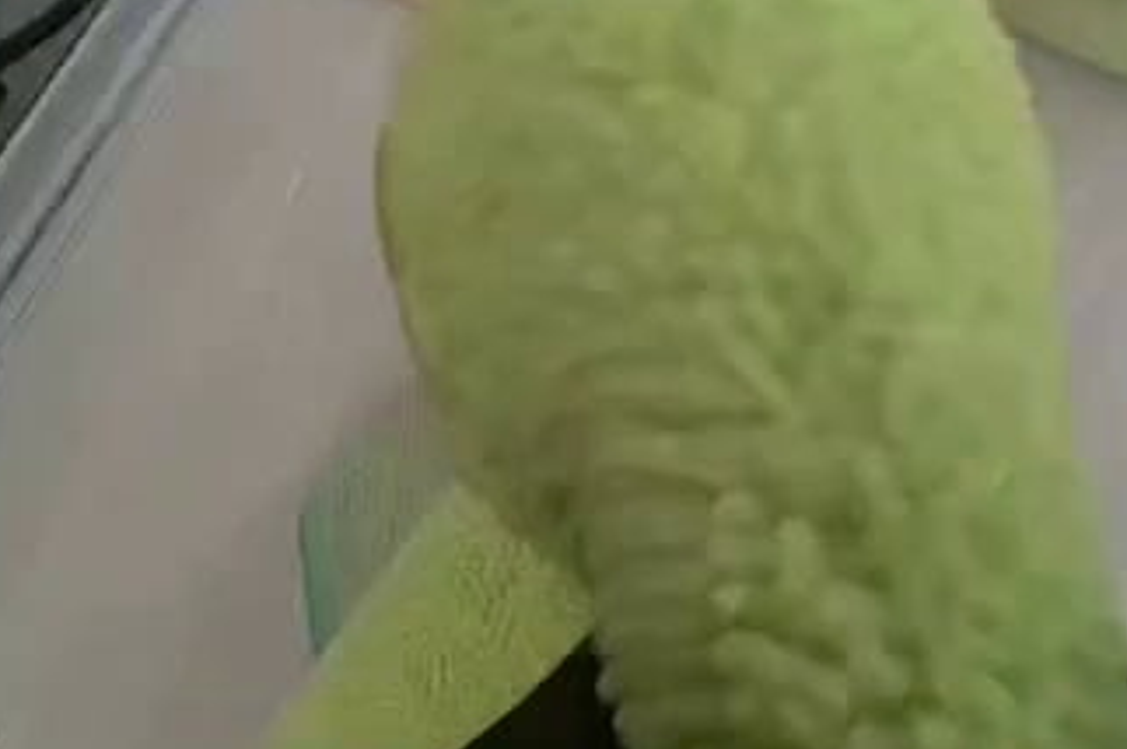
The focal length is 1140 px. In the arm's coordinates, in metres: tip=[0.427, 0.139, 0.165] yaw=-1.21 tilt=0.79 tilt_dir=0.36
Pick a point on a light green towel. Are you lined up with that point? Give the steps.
Light green towel: at (750, 362)
Going straight down, the gripper lands at: (807, 556)
Gap right in the picture ≈ -0.008 m
Gap up in the picture ≈ 0.002 m
Picture right, in the arm's axes = (cos(yaw), sin(yaw)) = (cos(-1.21), sin(-1.21)) = (0.353, -0.936)
Picture up, in the arm's axes = (-sin(yaw), cos(yaw)) = (0.936, 0.353)
Move = gap right * picture right + gap up * picture up = -0.008 * (0.353, -0.936) + 0.002 * (0.936, 0.353) = (-0.001, 0.008) m
Goal = tip + move = (0.427, 0.139) + (-0.001, 0.008) = (0.426, 0.147) m
Distance to move = sqrt((-0.001)^2 + 0.008^2) = 0.008 m
Lined up (within 0.02 m)? 0.008 < 0.02, so yes
